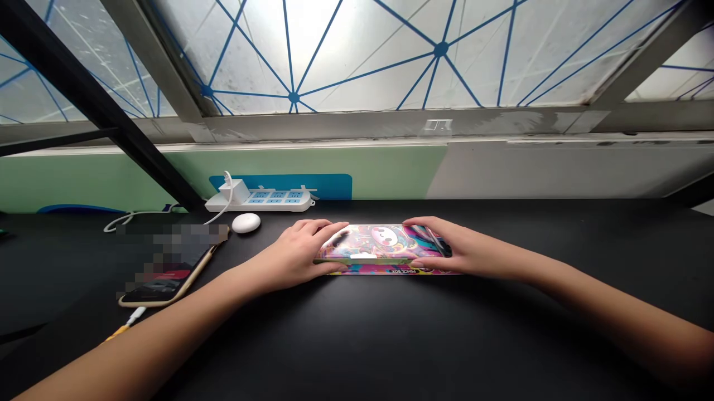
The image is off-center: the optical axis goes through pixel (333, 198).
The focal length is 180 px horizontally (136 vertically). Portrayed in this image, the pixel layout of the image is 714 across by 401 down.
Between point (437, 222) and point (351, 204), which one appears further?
point (351, 204)

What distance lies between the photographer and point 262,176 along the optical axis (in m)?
0.423

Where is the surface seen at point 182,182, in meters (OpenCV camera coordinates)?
(-0.352, -0.049, 0.409)

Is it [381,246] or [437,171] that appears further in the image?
[437,171]

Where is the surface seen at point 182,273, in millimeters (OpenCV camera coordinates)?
(-229, 151, 266)

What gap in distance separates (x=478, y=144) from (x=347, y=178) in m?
0.272

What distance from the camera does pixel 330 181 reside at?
0.423 m

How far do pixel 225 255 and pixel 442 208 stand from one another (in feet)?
1.544

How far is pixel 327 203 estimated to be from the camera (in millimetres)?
464

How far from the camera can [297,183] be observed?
43.4 centimetres

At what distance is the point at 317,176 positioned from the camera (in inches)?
16.57

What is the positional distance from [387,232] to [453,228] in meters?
0.093

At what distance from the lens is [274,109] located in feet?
1.219

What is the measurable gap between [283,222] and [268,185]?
141 mm

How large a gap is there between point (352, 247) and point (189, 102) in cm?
48.2

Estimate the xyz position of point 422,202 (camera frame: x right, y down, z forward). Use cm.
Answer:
(22.0, 1.2, 43.5)

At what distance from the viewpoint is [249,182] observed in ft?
1.411

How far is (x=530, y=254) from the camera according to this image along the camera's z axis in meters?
0.201

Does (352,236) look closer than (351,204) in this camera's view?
Yes

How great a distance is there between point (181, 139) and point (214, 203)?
10.37 inches

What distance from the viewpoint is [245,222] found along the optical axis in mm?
344
